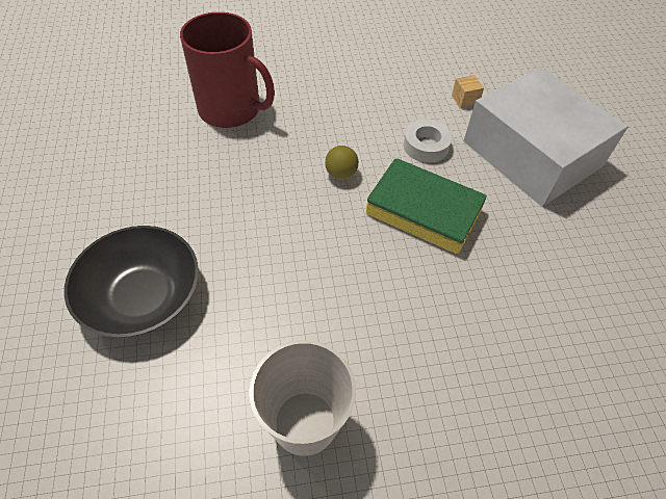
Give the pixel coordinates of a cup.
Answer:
(303, 395)

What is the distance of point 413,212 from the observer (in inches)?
22.90

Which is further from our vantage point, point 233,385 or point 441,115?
point 441,115

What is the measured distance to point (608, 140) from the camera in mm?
601

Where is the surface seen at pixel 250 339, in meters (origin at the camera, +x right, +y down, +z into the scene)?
(-0.080, 0.087, 0.522)

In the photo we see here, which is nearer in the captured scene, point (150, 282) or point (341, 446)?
point (341, 446)

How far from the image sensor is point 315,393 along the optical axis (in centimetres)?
48.5

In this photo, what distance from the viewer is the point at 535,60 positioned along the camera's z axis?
784 millimetres

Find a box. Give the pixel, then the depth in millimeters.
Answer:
(542, 134), 599 millimeters

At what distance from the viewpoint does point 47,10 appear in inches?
32.52

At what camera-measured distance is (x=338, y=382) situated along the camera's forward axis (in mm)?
442

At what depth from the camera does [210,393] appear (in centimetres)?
49.0

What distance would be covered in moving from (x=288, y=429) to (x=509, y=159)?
0.396 m

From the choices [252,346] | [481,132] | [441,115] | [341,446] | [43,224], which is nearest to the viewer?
[341,446]

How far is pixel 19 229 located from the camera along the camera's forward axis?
23.23 inches

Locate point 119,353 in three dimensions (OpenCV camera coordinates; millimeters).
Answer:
(-203, 99, 510)

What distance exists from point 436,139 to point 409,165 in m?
0.084

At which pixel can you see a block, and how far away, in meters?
[467,90], 0.699 meters

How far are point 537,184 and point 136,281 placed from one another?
1.485 ft

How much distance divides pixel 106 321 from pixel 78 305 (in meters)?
0.030
